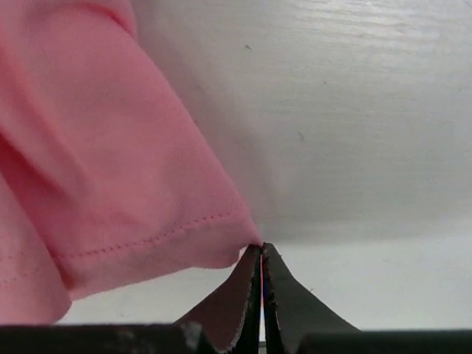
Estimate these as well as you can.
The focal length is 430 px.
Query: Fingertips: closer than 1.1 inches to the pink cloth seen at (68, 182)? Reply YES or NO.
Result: NO
